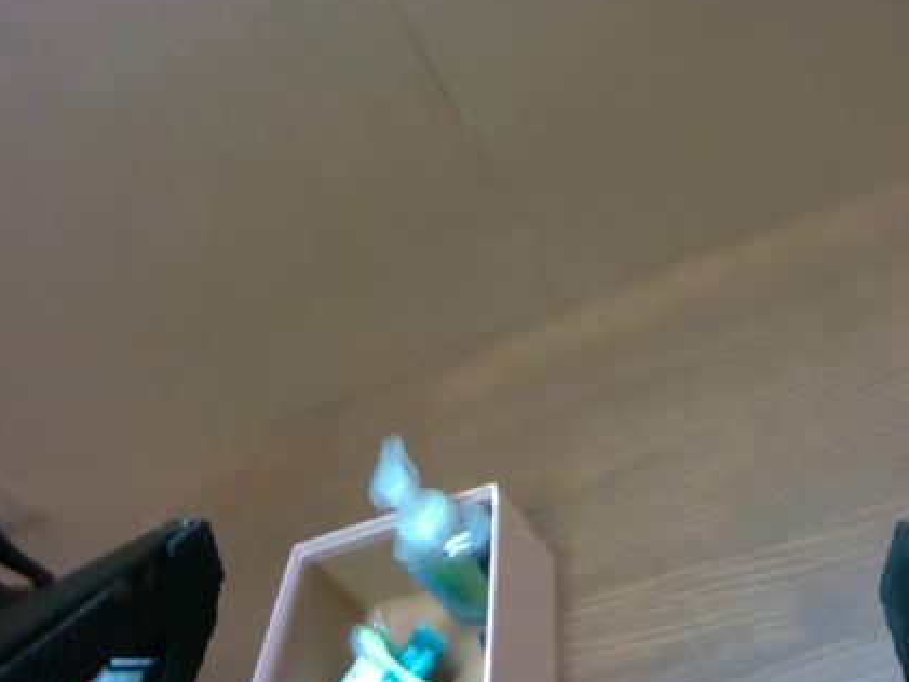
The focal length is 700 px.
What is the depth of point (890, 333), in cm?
59.9
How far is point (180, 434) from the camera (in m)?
0.920
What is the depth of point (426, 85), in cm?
67.4
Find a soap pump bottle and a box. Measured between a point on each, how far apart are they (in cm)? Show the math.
Soap pump bottle: at (443, 525), depth: about 49.5 cm
Box: at (342, 577), depth: about 58.9 cm
Offset across the image: about 12.4 cm
Depth offset = 58.9 - 49.5 = 9.4 cm
Straight-line distance = sqrt(offset across the image^2 + depth offset^2) = sqrt(12.4^2 + 9.4^2) = 15.6 cm
